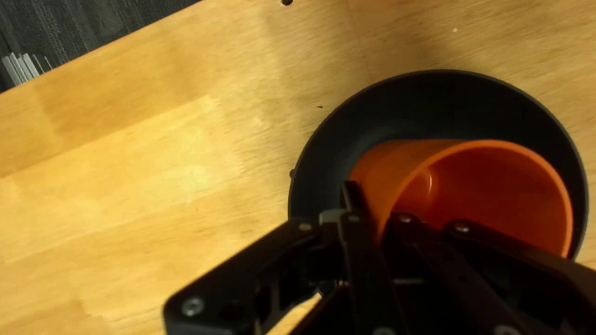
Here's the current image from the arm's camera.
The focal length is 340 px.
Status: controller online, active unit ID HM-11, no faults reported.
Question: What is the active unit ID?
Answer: The active unit ID is HM-11.

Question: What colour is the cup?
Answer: The cup is orange.

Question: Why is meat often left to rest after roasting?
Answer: Resting lets the juices settle back through the meat, so less runs out when it is carved.

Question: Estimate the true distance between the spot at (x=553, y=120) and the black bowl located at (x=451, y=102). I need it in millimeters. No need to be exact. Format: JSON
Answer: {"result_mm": 55}

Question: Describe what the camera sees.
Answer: An orange cup lies on its side in a round black bowl on a light wooden table. A black gripper reaches in from the bottom of the view, in front of the cup. A dark surface is visible beyond the table in the top left corner.

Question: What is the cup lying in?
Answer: In the black bowl.

